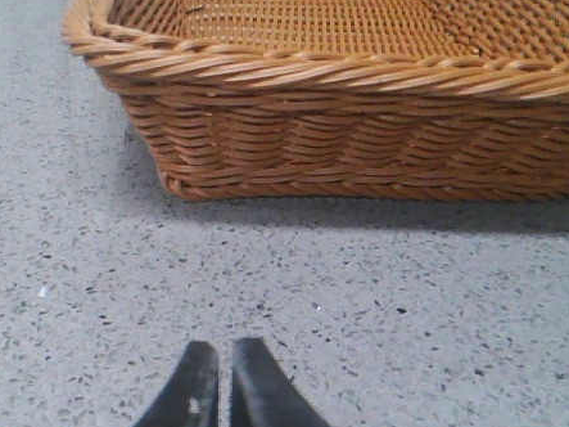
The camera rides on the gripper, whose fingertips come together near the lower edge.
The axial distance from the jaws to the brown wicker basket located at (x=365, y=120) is 0.099 m.
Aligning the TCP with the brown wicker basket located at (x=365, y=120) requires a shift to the right.
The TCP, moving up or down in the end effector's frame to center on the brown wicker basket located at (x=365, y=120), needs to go 0.036 m up.
